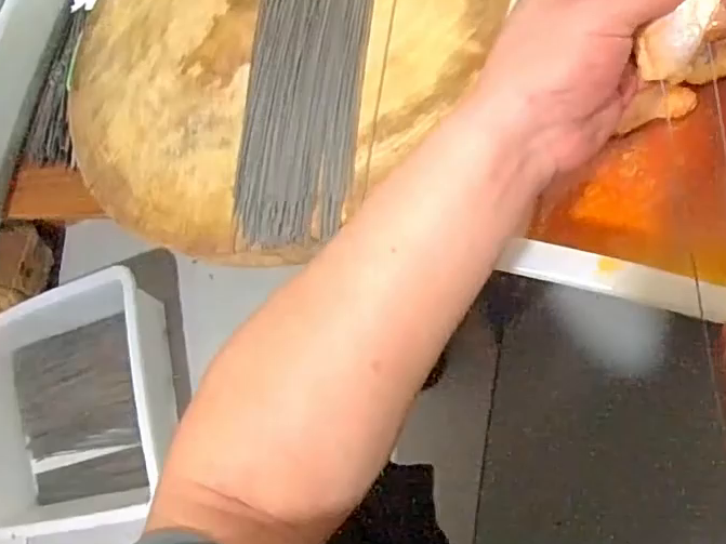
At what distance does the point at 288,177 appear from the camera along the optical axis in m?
0.490

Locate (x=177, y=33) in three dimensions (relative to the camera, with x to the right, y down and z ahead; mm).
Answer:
(-184, -218, 571)

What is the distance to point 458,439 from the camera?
0.783 meters

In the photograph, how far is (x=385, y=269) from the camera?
28.8 cm

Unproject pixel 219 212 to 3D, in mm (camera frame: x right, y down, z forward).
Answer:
(-112, -48, 504)

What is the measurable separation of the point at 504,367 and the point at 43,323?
65.1cm

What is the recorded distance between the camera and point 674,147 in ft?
1.543

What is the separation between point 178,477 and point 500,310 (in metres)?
0.588

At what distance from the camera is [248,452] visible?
0.280 meters

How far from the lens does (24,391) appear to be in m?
0.918

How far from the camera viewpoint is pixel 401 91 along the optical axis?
483 millimetres

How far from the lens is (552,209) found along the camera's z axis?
500 mm

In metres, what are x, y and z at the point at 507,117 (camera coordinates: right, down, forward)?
(0.058, -0.067, 0.277)

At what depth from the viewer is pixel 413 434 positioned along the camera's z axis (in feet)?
2.635

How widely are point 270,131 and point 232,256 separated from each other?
0.097 metres
